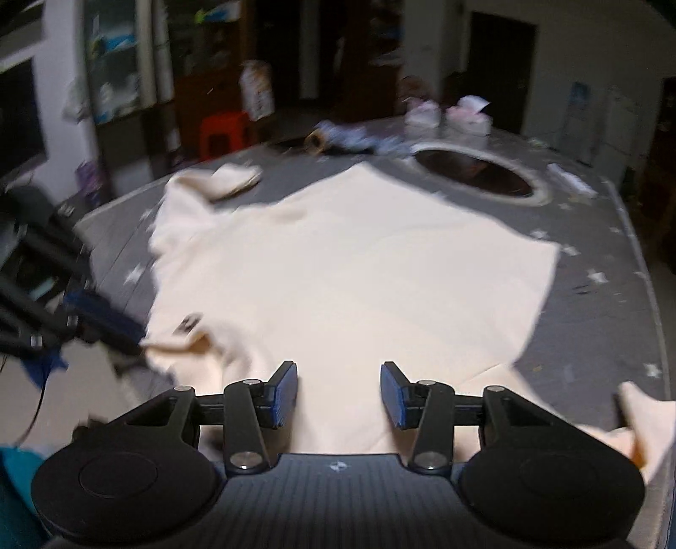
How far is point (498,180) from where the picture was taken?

The camera is 47.1 cm from point (498,180).

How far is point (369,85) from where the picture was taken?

The camera is 331.5 cm from point (369,85).

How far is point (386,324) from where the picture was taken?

The camera is 20.5 cm from point (386,324).

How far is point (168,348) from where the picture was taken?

The camera is 17.4 cm from point (168,348).

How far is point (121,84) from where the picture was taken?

The camera is 105.2 cm from point (121,84).

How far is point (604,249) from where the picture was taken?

The camera is 32.5 cm from point (604,249).

